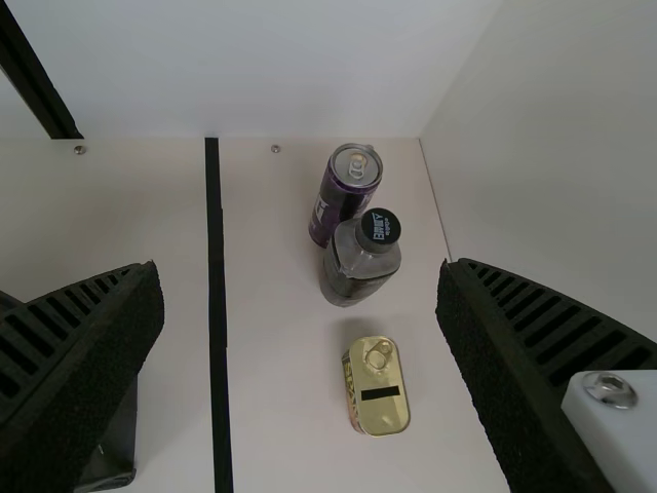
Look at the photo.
1. the depth at the spot at pixel (324,475)? (Unit: inches)
16.7 inches
2. how far away is the spot at pixel (544,47) from the spot at pixel (243,357)
(Unit: inches)
17.4 inches
3. From the spot at pixel (210,23), how far is the spot at pixel (23,331)? (Unit: inches)
16.4 inches
4. Based on this photo, what's the distance between the spot at pixel (324,475) and the spot at pixel (433,103)? (Unit: inches)
19.3 inches
5. Estimate how far from the lens the spot at pixel (433,103) is. (Unit: inches)
22.3 inches
